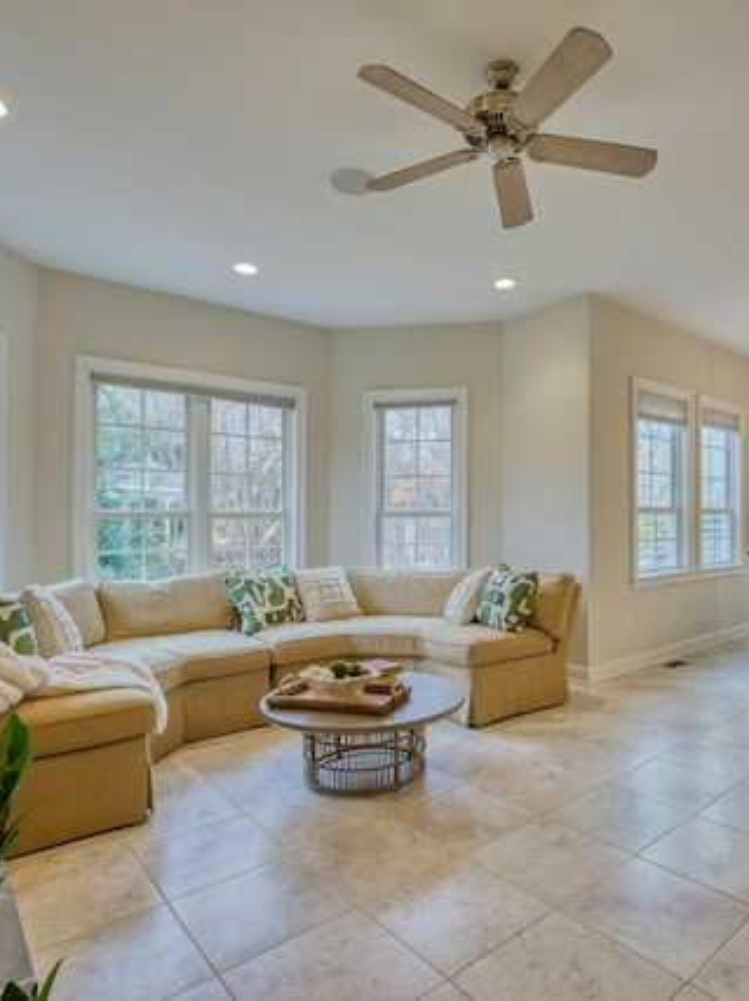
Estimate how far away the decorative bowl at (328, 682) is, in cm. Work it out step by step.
Edges: (299, 675), (365, 686)
Actual size ≈ 31.0 cm
Apparent size = √((365 - 299)² + (686 - 675)²) = 67 px
Focal length ≈ 640 px
Distance = focal length · actual size / apparent size = 640 · 31.0 / 67 = 296.1 cm
